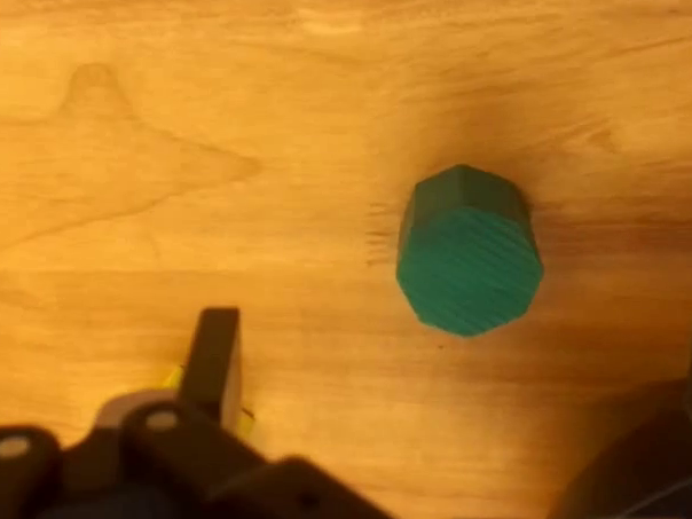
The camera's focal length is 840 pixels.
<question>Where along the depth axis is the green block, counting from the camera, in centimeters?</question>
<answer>22.8 cm.</answer>
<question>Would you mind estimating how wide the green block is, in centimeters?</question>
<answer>3.7 cm.</answer>
